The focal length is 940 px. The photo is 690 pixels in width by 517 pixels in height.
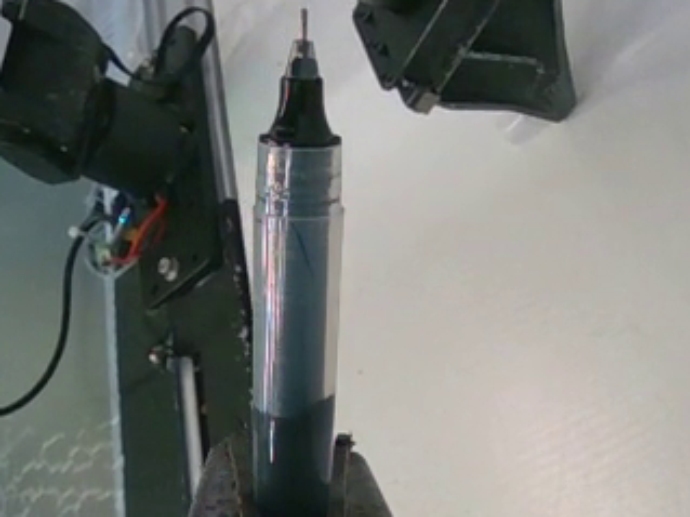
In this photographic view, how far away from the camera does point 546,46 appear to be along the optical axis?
377mm

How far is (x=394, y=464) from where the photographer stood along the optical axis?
41.4 cm

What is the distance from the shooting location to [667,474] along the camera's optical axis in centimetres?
32.7

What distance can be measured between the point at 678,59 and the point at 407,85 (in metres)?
0.12

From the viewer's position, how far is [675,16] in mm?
389

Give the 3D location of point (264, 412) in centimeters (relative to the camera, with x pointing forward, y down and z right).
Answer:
(10.7, 1.8, -0.9)

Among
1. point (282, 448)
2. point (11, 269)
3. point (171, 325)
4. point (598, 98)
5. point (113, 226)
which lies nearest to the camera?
point (282, 448)

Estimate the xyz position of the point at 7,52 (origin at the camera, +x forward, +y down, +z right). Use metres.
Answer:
(0.508, -0.109, -0.182)

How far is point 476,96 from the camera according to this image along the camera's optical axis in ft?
1.24

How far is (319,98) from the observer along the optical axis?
0.10 metres

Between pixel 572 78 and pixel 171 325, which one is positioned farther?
pixel 171 325

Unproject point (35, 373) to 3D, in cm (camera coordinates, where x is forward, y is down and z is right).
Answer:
(67.1, 8.4, -22.7)

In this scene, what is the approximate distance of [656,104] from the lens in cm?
38.1

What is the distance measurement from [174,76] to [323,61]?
0.425 ft

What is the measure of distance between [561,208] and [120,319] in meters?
0.33

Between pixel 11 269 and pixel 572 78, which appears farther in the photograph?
pixel 11 269

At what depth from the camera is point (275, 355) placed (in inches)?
4.11

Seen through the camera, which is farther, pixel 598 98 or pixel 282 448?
pixel 598 98

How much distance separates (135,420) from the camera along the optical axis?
0.56 metres

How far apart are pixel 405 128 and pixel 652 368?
190 millimetres

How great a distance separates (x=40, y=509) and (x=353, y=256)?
30.0cm

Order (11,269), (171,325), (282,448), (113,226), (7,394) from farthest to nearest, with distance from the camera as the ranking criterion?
(11,269) → (7,394) → (113,226) → (171,325) → (282,448)

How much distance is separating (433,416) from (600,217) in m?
0.11
